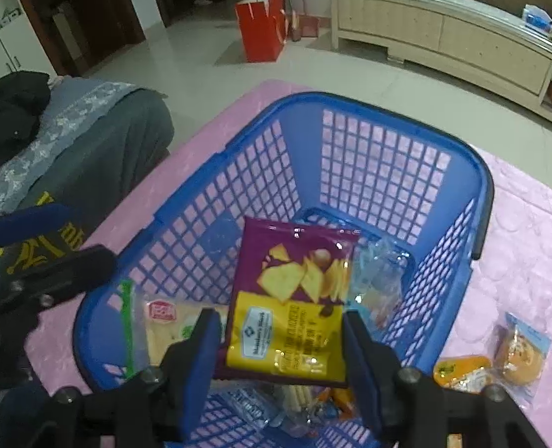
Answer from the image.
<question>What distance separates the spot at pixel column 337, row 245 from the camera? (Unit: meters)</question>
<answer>0.13 m</answer>
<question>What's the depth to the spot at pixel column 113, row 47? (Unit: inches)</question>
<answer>92 in</answer>
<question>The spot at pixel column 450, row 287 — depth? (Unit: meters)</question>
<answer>0.13 m</answer>
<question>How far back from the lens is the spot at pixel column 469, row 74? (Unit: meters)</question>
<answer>1.11 m</answer>
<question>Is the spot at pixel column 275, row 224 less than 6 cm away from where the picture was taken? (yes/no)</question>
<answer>no</answer>
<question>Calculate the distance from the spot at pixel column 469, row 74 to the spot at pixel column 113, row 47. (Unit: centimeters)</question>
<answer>301 cm</answer>
